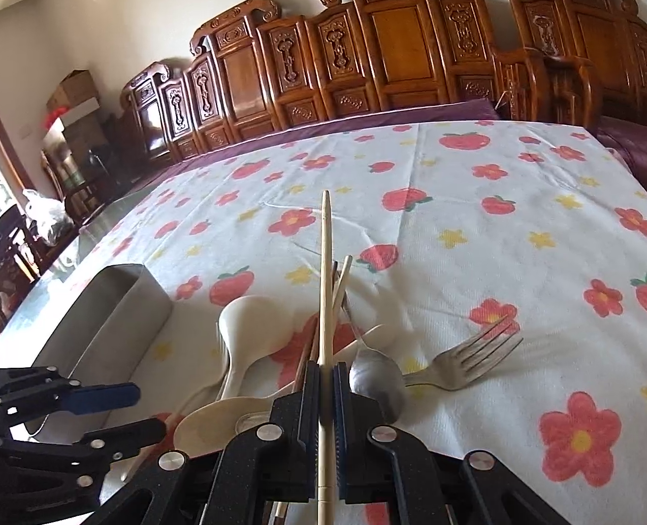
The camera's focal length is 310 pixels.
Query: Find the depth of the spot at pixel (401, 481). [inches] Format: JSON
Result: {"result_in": 2.2}
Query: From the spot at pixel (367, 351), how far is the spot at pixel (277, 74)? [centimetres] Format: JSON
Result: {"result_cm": 133.6}
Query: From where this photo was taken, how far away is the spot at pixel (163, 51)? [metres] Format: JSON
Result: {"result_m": 1.277}
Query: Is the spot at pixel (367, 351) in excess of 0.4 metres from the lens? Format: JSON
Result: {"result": false}
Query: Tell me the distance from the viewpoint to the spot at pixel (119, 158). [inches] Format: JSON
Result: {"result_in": 65.5}
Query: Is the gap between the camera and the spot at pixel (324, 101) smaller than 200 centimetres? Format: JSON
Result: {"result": true}
